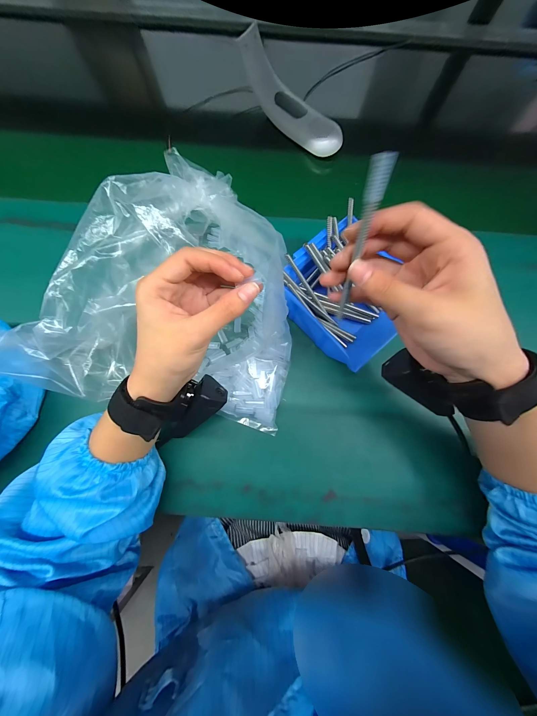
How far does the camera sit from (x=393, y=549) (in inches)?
16.02

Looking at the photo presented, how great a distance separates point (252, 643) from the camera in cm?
18.7

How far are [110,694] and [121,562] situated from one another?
8.1cm

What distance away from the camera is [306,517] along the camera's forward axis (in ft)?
0.87

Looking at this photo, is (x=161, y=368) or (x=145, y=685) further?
(x=145, y=685)

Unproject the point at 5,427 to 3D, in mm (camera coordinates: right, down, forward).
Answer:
(-282, 74, 259)

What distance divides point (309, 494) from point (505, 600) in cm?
19.0

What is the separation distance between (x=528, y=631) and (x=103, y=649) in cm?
33.6

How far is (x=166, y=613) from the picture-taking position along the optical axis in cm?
35.1

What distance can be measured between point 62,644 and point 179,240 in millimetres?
313

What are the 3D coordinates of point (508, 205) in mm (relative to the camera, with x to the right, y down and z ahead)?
(613, -390, 617)

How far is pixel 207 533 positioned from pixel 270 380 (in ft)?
0.94

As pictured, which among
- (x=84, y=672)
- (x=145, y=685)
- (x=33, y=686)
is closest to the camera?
(x=33, y=686)

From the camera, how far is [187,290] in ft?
0.64

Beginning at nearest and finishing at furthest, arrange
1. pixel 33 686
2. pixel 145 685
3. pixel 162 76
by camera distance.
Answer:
1. pixel 33 686
2. pixel 145 685
3. pixel 162 76

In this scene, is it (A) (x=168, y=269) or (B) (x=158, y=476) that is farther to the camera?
(B) (x=158, y=476)

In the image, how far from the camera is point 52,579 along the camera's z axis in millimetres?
186

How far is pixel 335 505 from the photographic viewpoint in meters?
0.27

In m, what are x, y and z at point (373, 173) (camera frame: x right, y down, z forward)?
(0.054, -0.096, 0.125)

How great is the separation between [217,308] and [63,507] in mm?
201

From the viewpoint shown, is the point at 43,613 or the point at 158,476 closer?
the point at 43,613

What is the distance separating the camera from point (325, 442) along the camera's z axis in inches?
11.27

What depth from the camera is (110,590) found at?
0.21 meters
